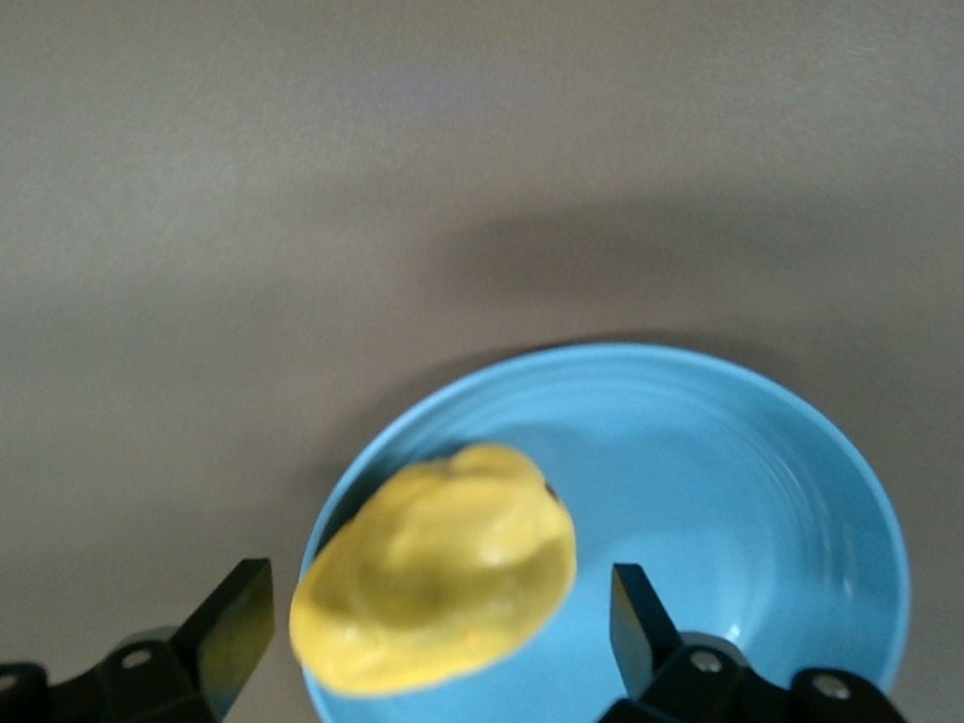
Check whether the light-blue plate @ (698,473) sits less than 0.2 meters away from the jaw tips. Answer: Yes.
